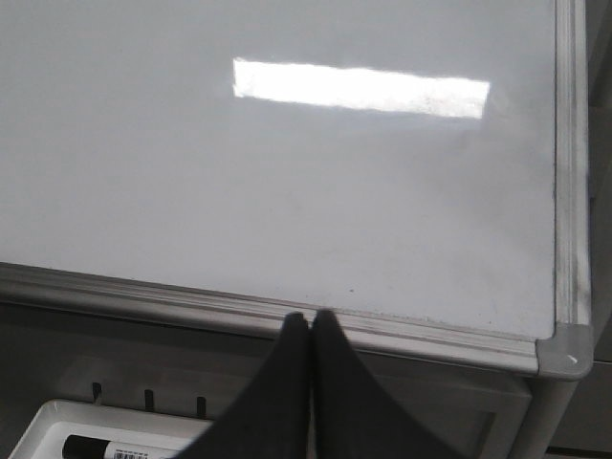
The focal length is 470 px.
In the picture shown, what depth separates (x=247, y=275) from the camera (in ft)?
0.894

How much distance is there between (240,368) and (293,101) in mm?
180

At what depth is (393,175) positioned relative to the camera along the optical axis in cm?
28.7

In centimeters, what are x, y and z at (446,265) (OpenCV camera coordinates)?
(7.9, 2.6, 27.1)

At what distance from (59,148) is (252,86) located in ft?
0.410

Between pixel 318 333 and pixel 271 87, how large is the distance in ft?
0.760

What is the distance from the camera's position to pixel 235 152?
11.44 inches

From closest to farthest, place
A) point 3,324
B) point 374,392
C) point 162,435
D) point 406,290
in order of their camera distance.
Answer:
point 374,392
point 406,290
point 3,324
point 162,435

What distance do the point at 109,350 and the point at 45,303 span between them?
6.9cm

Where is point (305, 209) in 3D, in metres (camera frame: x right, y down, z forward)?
(-0.003, -0.006, 0.282)

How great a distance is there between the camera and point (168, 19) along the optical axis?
313 mm

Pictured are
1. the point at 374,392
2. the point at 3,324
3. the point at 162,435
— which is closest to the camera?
the point at 374,392

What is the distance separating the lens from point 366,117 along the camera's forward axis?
0.296 m

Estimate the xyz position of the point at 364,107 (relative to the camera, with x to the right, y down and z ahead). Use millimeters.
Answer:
(35, -71, 298)

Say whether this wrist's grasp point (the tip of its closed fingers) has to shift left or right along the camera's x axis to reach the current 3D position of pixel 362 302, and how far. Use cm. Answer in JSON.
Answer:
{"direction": "right", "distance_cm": 3.0}

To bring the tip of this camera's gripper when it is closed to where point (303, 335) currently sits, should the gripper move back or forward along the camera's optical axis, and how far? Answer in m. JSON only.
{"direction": "back", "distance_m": 0.019}

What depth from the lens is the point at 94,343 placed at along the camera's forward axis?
31.7 cm

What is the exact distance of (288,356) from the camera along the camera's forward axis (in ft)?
0.294

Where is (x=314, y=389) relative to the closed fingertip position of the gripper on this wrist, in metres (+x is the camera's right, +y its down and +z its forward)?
(0.000, 0.000, -0.031)

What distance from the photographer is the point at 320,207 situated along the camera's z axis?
0.282 m

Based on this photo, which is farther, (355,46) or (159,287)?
(355,46)

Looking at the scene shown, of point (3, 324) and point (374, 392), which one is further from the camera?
point (3, 324)

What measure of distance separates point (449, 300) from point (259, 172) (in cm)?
13.5

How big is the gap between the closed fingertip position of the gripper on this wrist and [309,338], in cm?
2.2

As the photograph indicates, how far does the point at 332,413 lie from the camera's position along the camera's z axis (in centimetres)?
7.1

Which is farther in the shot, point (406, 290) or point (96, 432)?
point (96, 432)

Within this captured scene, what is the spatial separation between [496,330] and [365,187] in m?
0.109
